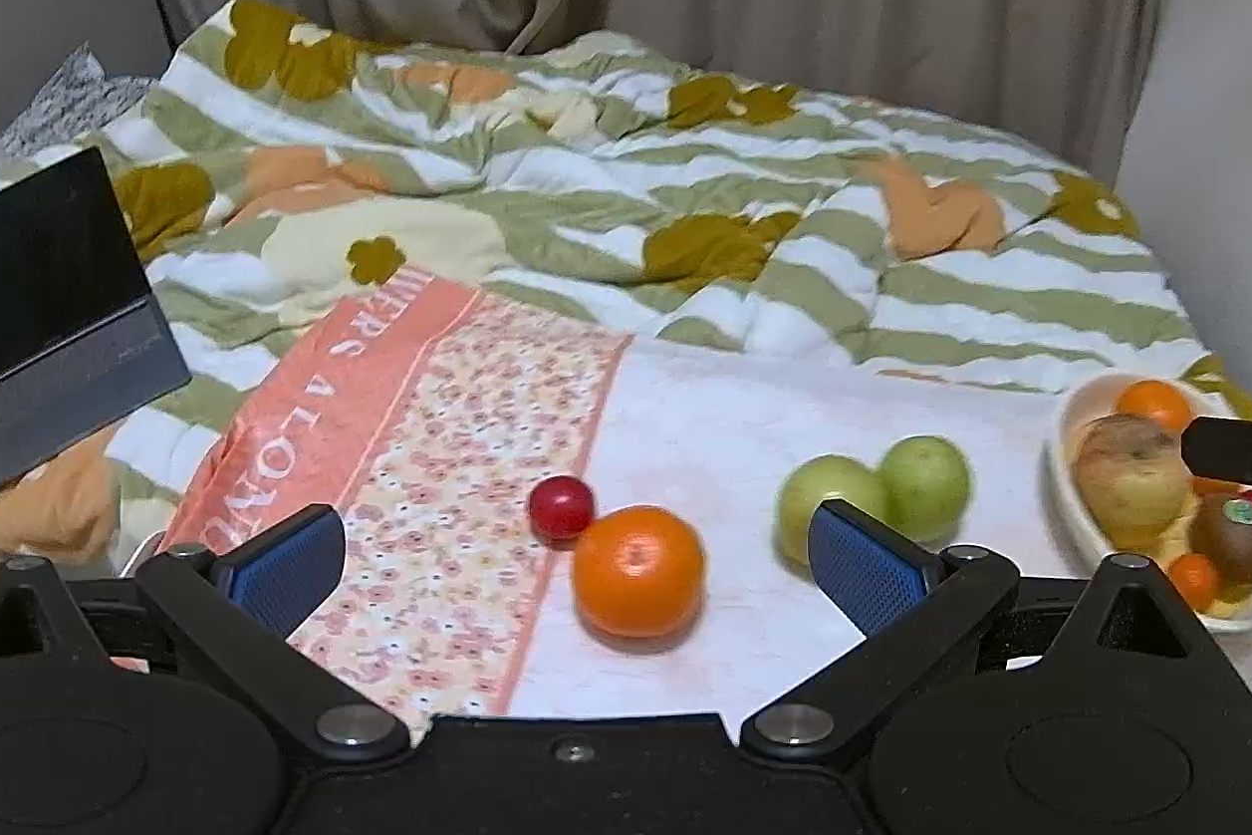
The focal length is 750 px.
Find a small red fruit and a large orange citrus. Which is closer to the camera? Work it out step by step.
Small red fruit: at (562, 508), depth ≈ 34.0 cm
Large orange citrus: at (638, 558), depth ≈ 29.7 cm
Depths: 29.7 < 34.0
Closer: large orange citrus
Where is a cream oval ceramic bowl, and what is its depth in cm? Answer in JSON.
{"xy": [1093, 401], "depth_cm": 38.8}
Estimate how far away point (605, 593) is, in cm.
29.5
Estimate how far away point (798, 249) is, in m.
0.797
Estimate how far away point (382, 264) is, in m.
0.815
